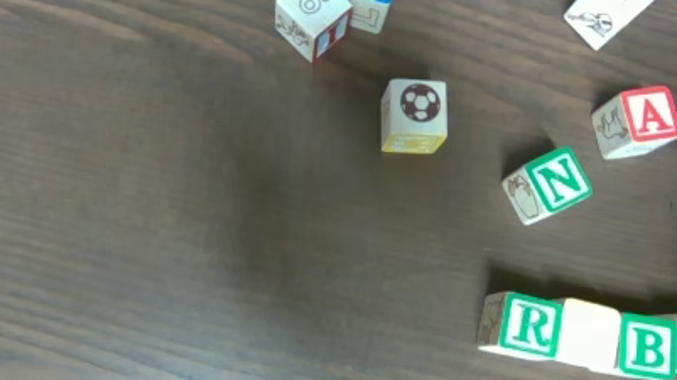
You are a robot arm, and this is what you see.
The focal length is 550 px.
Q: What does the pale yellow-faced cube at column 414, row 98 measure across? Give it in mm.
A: around 33 millimeters
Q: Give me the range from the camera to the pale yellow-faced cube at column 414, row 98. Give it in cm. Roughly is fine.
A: around 28 centimeters
